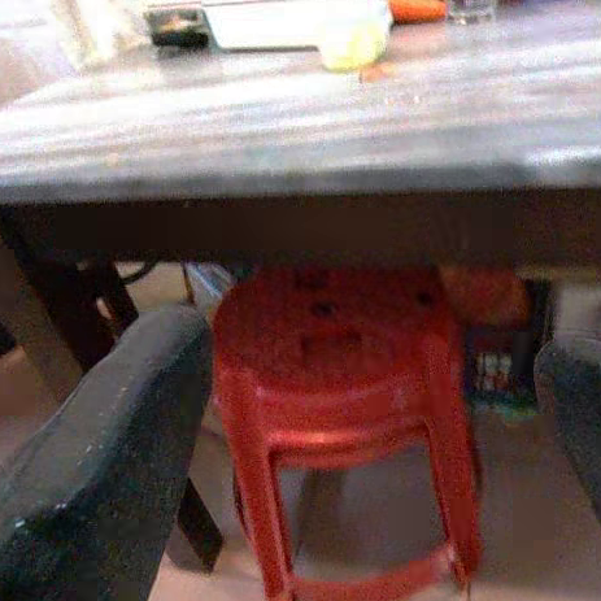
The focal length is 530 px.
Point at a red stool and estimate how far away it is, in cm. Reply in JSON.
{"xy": [347, 391], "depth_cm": 53.8}
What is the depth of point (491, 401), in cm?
108.8
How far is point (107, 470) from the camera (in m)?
0.061
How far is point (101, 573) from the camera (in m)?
0.062
